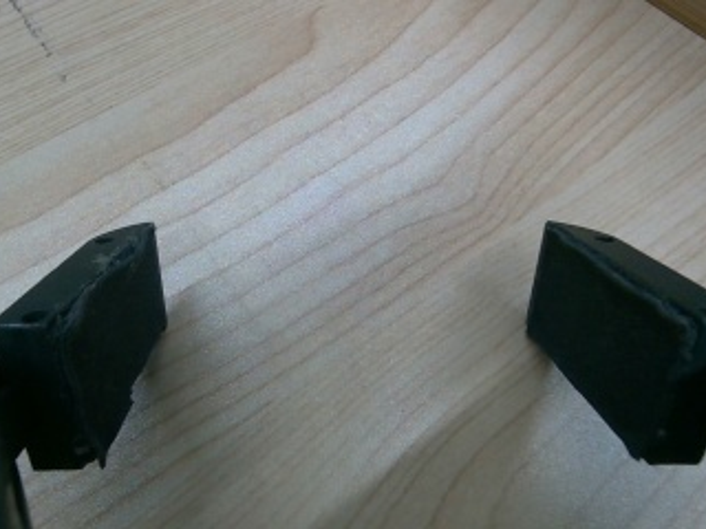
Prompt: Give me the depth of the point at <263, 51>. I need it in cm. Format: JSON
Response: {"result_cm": 13.2}

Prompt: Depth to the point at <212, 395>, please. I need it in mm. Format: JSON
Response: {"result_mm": 93}

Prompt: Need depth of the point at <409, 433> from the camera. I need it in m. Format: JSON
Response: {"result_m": 0.093}

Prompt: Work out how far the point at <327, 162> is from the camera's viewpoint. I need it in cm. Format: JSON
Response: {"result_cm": 11.8}

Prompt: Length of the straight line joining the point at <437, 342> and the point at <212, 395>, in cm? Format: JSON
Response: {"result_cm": 4.7}

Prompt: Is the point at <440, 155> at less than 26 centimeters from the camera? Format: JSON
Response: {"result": true}

